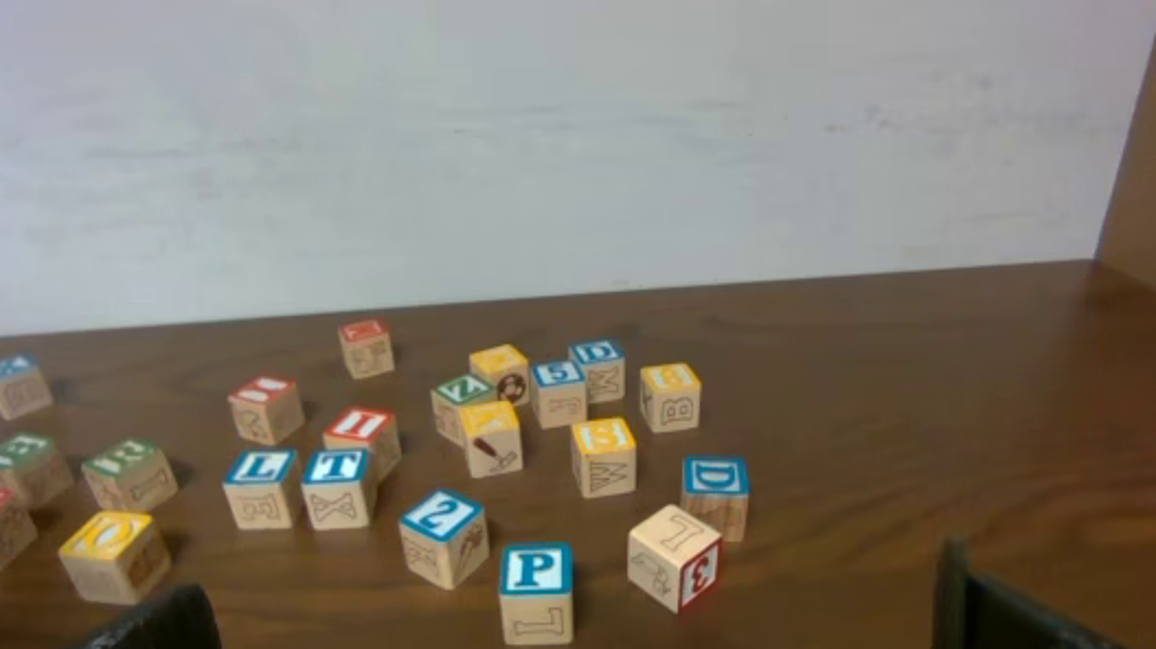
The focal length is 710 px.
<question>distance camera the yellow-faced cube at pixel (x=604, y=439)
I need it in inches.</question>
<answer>15.0</answer>
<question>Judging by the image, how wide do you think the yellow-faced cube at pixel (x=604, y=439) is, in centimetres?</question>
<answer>3.2</answer>
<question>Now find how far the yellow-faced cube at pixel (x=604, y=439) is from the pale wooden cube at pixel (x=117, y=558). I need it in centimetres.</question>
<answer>23.4</answer>
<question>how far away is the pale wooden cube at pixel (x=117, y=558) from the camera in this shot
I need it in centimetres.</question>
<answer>31.3</answer>
